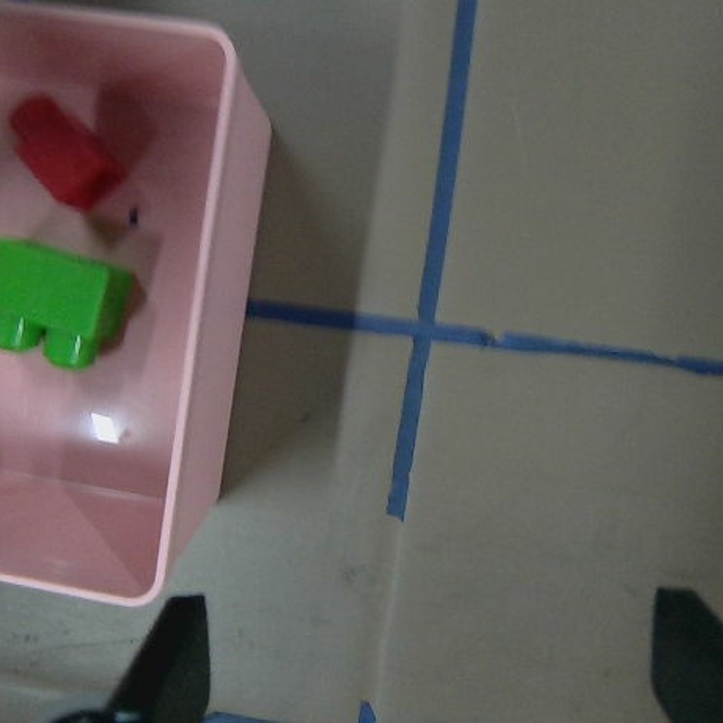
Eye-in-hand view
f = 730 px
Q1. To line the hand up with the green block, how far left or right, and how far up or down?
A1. Move the gripper 16.9 cm left and 5.8 cm up.

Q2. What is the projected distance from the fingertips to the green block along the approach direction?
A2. 21.7 cm.

